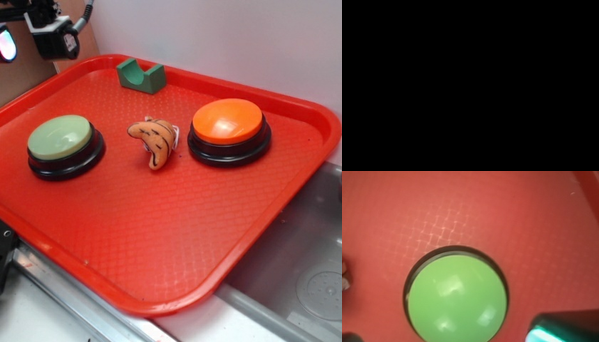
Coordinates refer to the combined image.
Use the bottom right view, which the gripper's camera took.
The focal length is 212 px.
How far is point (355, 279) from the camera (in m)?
0.180
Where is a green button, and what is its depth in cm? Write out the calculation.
Location: (456, 302)
Edges: (404, 299), (508, 299)
Size in pixels = 508 - 404 = 104 px
Real size ~ 7.4 cm
Depth = focal length * real size / size in pixels = 212 * 7.4 / 104 = 15.1 cm
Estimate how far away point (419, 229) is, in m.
0.180
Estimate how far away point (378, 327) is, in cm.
18.1
